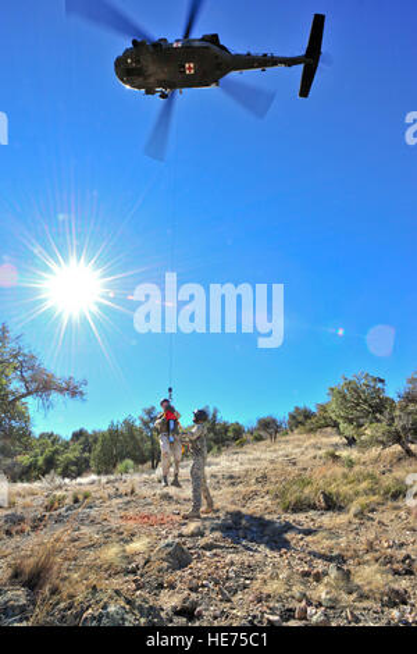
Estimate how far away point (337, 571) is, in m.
5.197
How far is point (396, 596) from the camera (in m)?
4.547
